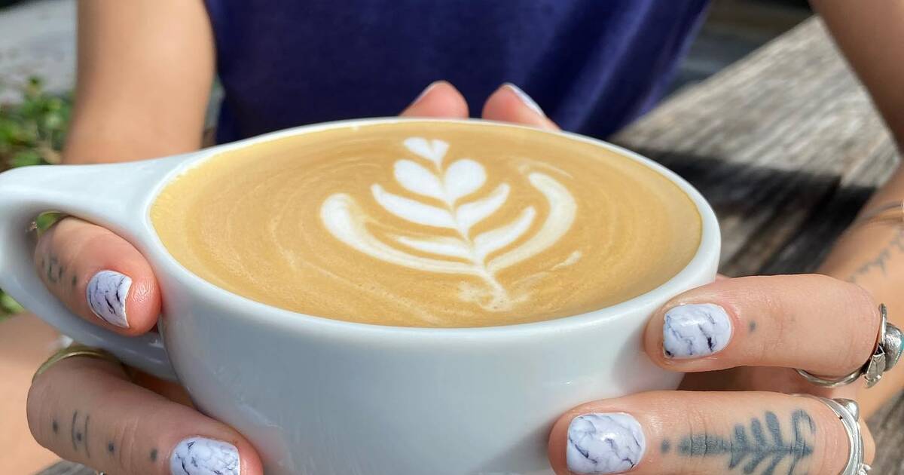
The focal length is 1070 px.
Give me the longest visible dimension of the cup rim @ (335,325).
11.0 cm or so.
